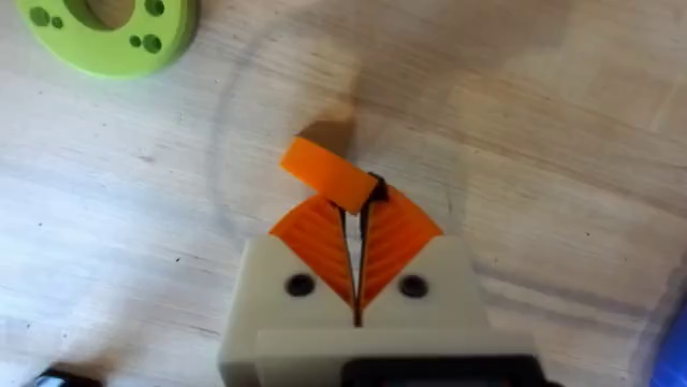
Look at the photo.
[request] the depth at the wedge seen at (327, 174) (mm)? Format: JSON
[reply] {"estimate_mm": 197}
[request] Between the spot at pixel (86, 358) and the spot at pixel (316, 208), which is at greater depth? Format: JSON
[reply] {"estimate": "spot at pixel (86, 358)"}
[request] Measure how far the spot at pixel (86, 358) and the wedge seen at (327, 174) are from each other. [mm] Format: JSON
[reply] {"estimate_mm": 265}
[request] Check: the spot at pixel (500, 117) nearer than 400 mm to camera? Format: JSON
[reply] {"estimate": true}
